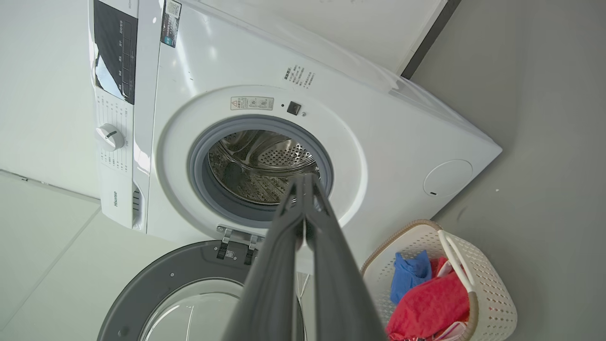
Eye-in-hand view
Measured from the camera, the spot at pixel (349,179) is 560 mm away.
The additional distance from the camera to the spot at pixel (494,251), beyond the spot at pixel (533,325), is 104 mm.
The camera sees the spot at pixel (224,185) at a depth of 673 mm.
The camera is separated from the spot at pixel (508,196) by 488 mm.
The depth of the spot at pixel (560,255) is 376 mm.
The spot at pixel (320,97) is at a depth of 421 mm.
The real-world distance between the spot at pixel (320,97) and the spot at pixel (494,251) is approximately 483 mm.
